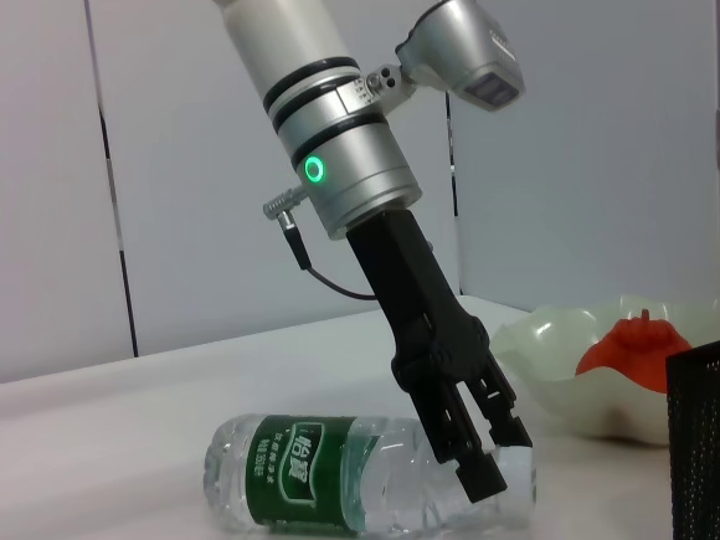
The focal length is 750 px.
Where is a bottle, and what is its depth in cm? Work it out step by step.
Pixel: (279, 472)
Opposite edges: (205, 472), (534, 479)
Size in the image = √((534 - 205)² + (479 - 472)²) = 329 px
Actual size ≈ 17.5 cm
Distance = focal length × actual size / size in the image = 750 × 17.5 / 329 = 39.9 cm
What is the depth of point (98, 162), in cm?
80.4
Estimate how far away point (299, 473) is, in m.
0.388
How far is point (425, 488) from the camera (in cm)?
38.0
